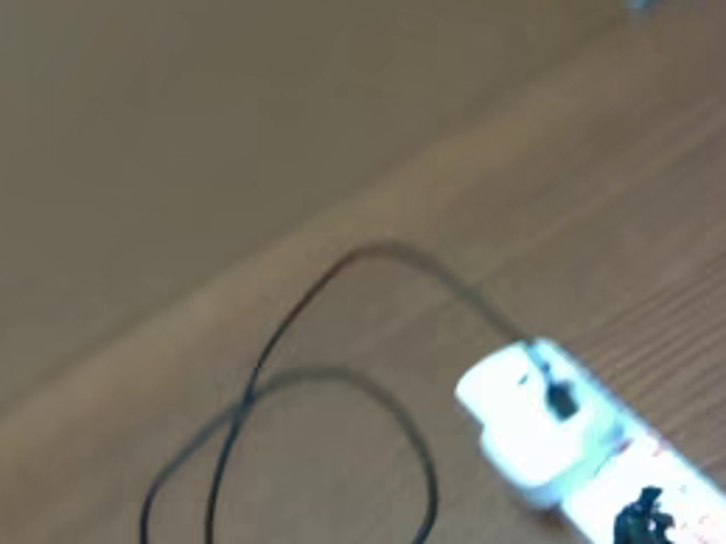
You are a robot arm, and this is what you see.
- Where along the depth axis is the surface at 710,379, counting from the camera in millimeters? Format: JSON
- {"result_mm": 582}
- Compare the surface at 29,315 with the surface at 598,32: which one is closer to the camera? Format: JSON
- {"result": "surface at 29,315"}
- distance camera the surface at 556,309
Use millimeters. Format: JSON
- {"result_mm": 650}
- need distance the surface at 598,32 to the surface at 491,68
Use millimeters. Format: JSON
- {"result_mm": 103}
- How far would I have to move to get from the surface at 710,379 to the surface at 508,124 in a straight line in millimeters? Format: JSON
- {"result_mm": 292}
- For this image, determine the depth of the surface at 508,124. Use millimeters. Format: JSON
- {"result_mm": 795}
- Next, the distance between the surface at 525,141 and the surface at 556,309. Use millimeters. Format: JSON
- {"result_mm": 180}
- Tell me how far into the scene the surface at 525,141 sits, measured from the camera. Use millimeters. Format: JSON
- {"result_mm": 775}
